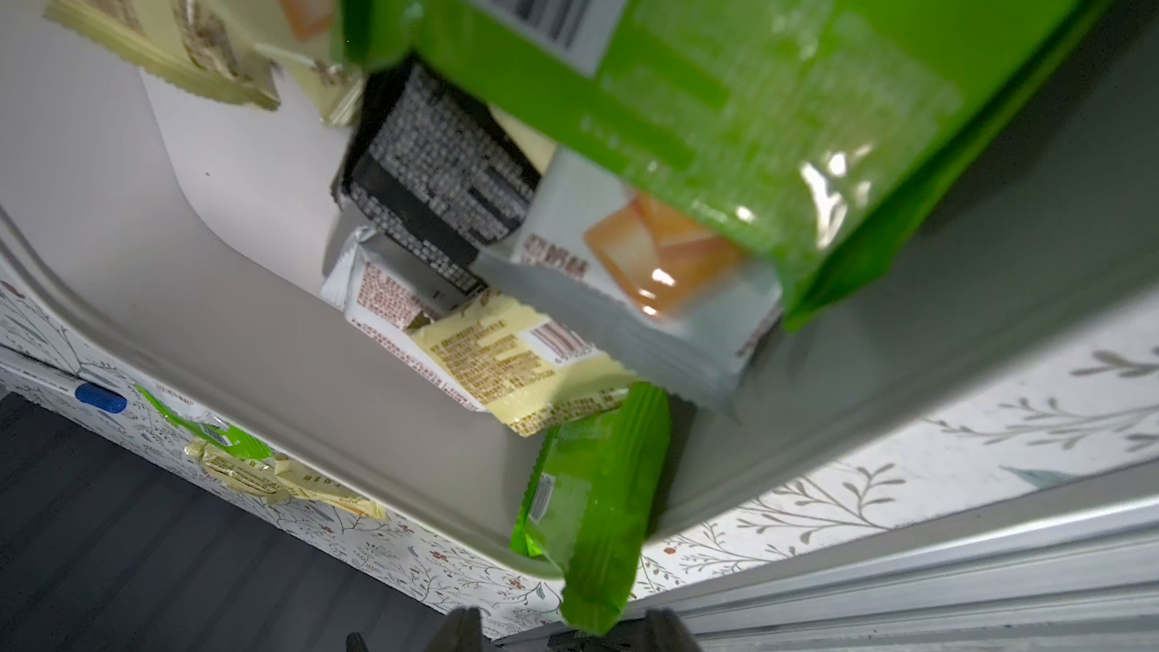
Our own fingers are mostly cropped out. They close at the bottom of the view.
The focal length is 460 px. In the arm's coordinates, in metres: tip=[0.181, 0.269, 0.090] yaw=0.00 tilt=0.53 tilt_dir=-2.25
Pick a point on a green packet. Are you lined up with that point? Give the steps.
Green packet: at (583, 520)
Where the gripper would land: (588, 570)
Gap right in the image ≈ -0.004 m
Gap up in the image ≈ 0.004 m
Image right, in the arm's axes = (cos(yaw), sin(yaw)) = (cos(0.00), sin(0.00)) = (1.000, 0.000)
Image up, in the arm's axes = (-sin(yaw), cos(yaw)) = (0.000, 1.000)
Move = gap right * image right + gap up * image up = -0.004 * (1.000, 0.000) + 0.004 * (0.000, 1.000) = (-0.004, 0.004) m
New position = tip + move = (0.181, 0.269) + (-0.004, 0.004) = (0.177, 0.273) m
Distance to move = sqrt((-0.004)^2 + 0.004^2) = 0.006 m
Lined up (within 0.02 m)? 0.006 < 0.02, so yes
